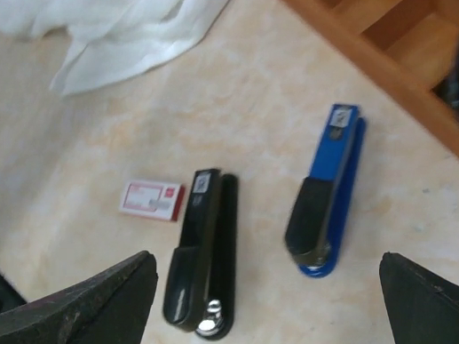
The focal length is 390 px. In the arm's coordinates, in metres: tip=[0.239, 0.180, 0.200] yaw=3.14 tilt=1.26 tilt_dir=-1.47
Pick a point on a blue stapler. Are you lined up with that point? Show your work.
Blue stapler: at (322, 201)
Spot straight below the gripper: (345, 312)
Offset right in the image ≈ -0.003 m
Offset up in the image ≈ 0.075 m
Image right, in the arm's axes = (cos(yaw), sin(yaw)) = (cos(3.14), sin(3.14)) = (-1.000, 0.002)
Image up, in the arm's axes = (-sin(yaw), cos(yaw)) = (-0.002, -1.000)
Move = offset right × image right + offset up × image up = -0.003 × (-1.000, 0.002) + 0.075 × (-0.002, -1.000) = (0.003, -0.075) m
Target = tip + move = (0.239, 0.180) + (0.003, -0.075) = (0.242, 0.105) m
Distance to move = √(0.003² + (-0.075)²) = 0.075 m
Lined up (within 0.02 m)? 0.075 ≥ 0.02, so no
